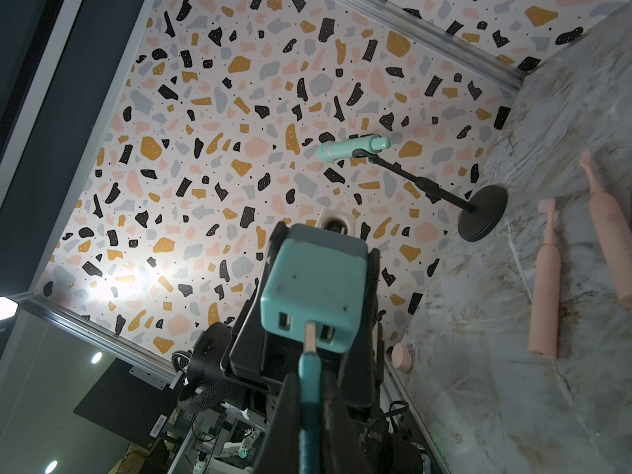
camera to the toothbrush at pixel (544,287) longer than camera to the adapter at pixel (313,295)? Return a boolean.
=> true
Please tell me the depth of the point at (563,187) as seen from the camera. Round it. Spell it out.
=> thirty-nine centimetres
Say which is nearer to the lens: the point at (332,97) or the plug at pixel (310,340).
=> the plug at pixel (310,340)
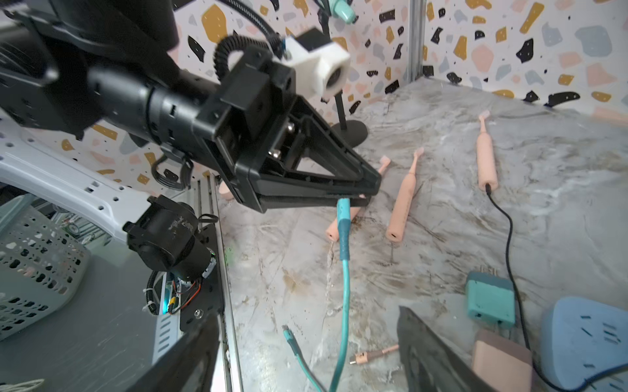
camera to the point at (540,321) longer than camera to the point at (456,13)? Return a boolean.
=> false
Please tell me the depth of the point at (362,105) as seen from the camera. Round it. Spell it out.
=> seventy-four centimetres
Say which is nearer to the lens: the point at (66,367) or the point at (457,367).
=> the point at (457,367)
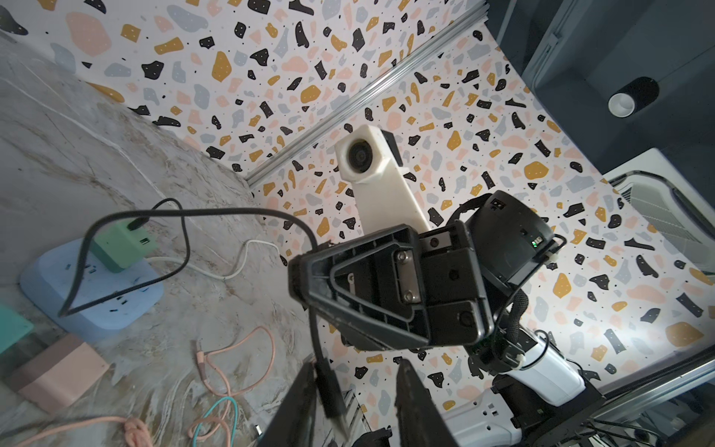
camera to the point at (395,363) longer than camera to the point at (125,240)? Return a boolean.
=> true
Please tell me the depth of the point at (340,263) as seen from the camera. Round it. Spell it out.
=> eleven centimetres
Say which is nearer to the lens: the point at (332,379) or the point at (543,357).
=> the point at (332,379)
